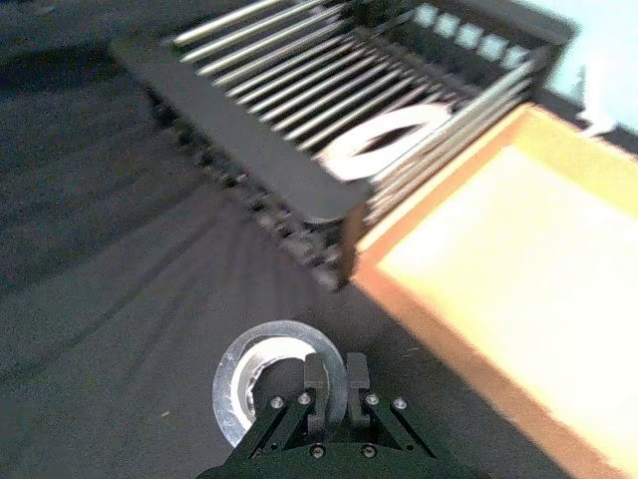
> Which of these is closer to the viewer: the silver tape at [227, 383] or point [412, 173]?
Closer: the silver tape at [227, 383]
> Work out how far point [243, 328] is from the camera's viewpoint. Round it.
About 24 cm from the camera.
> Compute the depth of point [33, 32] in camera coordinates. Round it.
43 cm from the camera.
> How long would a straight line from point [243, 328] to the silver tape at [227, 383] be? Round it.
Around 6 cm, point to point.
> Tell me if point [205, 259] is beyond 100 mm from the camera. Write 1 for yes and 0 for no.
1
